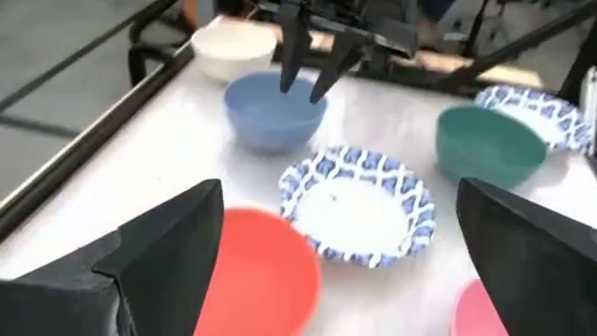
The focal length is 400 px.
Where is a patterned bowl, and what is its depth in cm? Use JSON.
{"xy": [356, 200], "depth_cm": 53.0}
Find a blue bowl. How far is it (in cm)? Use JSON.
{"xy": [259, 125], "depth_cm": 53.0}
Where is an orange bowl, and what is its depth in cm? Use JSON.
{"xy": [263, 294], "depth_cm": 39.6}
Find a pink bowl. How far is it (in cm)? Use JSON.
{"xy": [477, 327], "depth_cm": 36.8}
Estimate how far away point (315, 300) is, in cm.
33.2
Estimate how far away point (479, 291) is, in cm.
36.2
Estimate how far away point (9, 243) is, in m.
0.422
